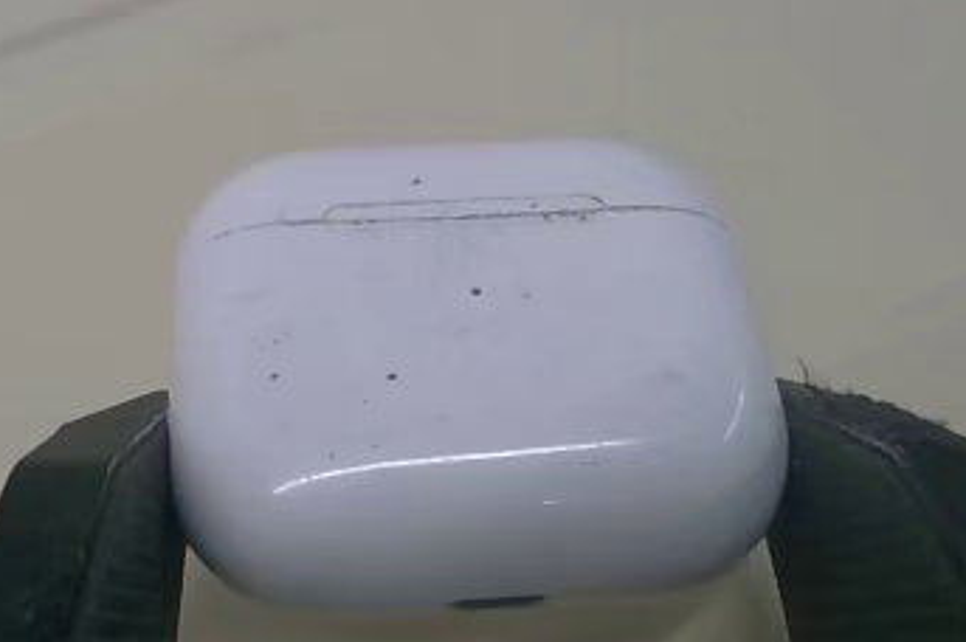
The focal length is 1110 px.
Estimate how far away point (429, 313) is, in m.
0.09
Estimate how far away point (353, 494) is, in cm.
8.0
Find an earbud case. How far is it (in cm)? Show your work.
Pixel: (474, 398)
Edge pixels: (171, 393), (764, 356)
Size in the image = sqrt((764 - 171)**2 + (393 - 356)**2) = 594 px
Real size ~ 4.7 cm
Distance from the camera = focal length * real size / size in the image = 1110 * 4.7 / 594 = 8.8 cm
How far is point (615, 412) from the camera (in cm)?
8.3
